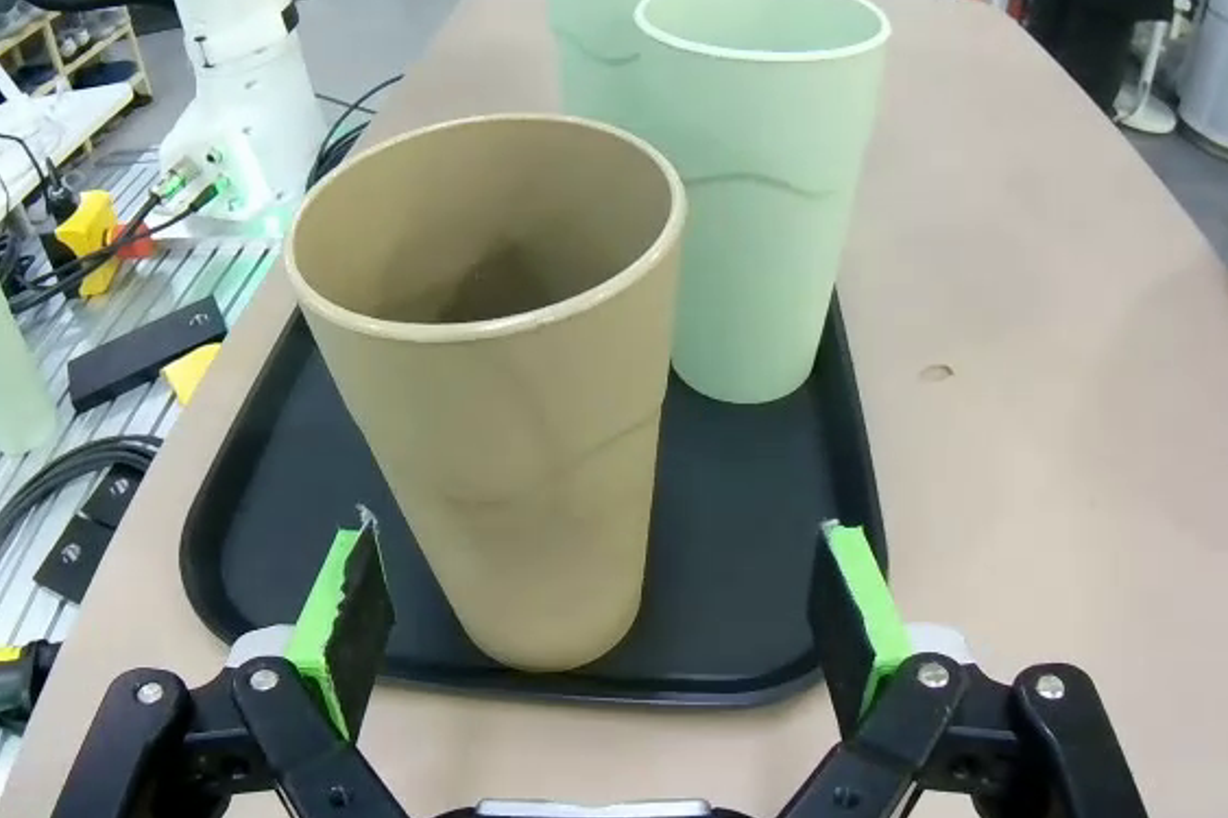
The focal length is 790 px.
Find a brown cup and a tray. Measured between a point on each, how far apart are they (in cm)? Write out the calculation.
Brown cup: at (480, 265), depth ≈ 22.0 cm
Tray: at (751, 476), depth ≈ 29.8 cm
Offset across the image ≈ 11.9 cm
Depth offset = 29.8 − 22.0 = 7.8 cm
Distance = √(offset across the image² + depth offset²) = √(11.9² + 7.8²) = 14.2 cm
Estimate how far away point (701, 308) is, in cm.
30.1
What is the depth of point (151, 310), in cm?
65.1
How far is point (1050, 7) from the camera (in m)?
1.789
